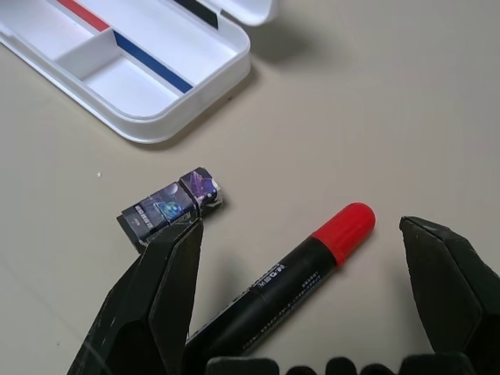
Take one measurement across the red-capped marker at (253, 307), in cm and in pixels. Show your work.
True span: about 1.9 cm
Opposite edges: (242, 294), (273, 329)
Span in the image = sqrt((273 - 242)^2 + (329 - 294)^2) = 47 px
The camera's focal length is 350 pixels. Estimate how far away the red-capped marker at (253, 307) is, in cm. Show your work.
Depth = focal length * true span / span in the image = 350 * 1.9 / 47 = 14.1 cm
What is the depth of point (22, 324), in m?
0.129
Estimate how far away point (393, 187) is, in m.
0.175
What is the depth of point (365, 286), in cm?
15.3
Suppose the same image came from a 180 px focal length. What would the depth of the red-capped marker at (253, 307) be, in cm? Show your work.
Depth = focal length * true span / span in the image = 180 * 1.9 / 47 = 7.3 cm
